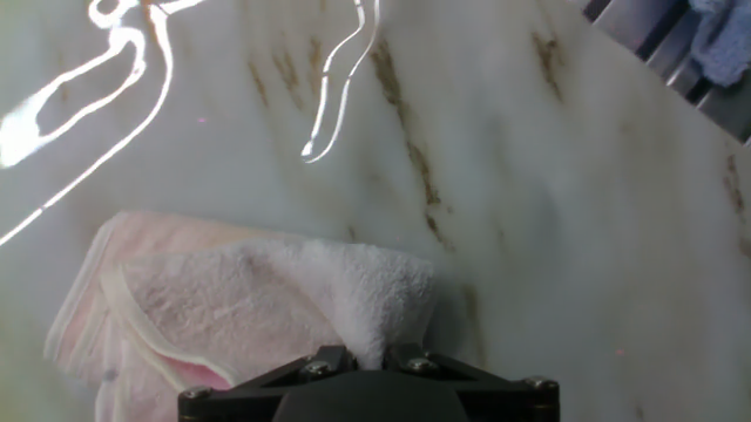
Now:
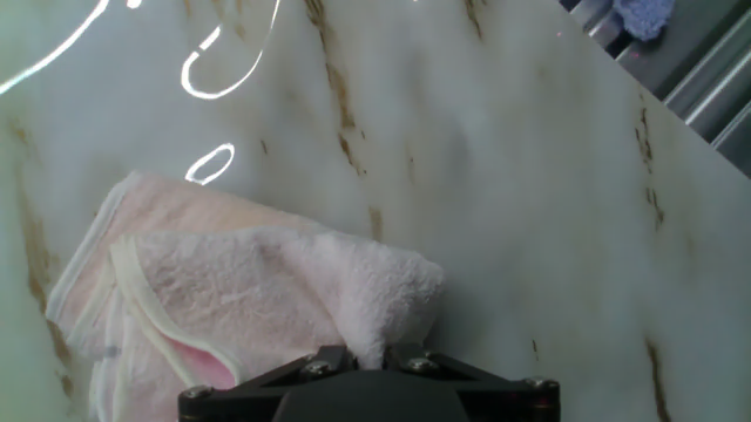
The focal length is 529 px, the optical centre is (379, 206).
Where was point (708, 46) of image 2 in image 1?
out of view
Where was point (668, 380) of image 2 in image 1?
out of view
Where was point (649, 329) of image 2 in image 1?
out of view
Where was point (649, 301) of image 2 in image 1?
out of view
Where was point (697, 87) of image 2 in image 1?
out of view
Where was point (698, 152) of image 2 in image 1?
out of view
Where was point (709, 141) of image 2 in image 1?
out of view
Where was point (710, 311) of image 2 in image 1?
out of view
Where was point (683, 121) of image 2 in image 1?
out of view
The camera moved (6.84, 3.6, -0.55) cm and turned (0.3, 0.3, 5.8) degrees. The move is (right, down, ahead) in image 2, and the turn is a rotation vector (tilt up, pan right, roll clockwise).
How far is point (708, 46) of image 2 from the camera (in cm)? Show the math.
Match in image 1: out of view, so can't triangulate
Estimated depth ≈ 32.2 cm
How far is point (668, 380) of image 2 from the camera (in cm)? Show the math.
Match in image 1: out of view, so can't triangulate
Estimated depth ≈ 30.1 cm
